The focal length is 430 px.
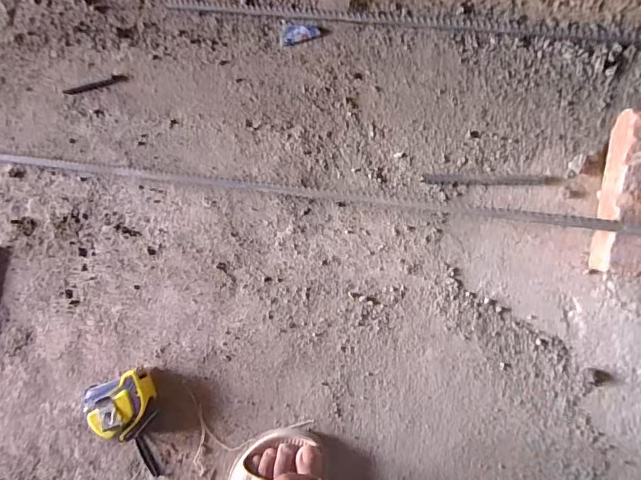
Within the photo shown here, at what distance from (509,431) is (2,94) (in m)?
0.736

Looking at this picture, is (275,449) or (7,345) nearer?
(275,449)

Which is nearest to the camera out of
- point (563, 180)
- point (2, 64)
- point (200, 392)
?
point (563, 180)

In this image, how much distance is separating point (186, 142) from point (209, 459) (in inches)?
14.62

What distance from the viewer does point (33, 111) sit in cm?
55.3

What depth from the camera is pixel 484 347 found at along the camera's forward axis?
452 millimetres

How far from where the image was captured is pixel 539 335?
446 millimetres

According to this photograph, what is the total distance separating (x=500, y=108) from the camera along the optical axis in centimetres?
46.8

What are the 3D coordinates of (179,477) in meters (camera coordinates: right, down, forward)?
(-0.166, 0.279, 0.495)

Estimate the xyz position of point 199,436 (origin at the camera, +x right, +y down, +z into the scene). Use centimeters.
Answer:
(-14.2, 23.1, 49.5)

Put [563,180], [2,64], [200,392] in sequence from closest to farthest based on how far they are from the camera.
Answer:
[563,180] → [200,392] → [2,64]

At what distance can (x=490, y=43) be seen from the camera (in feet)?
1.558

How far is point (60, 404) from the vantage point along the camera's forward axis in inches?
20.68

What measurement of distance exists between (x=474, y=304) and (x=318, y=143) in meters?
0.243

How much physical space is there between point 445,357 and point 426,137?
9.27 inches

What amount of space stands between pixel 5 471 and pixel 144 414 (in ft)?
0.782

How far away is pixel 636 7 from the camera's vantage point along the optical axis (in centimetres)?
44.8

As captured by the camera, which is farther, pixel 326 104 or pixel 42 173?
pixel 42 173

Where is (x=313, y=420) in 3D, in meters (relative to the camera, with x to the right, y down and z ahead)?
(-0.008, 0.199, 0.471)

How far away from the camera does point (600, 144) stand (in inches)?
17.75

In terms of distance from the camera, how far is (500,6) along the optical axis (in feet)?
1.553

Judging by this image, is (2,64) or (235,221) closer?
(235,221)

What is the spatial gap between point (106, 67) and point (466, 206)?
1.524ft
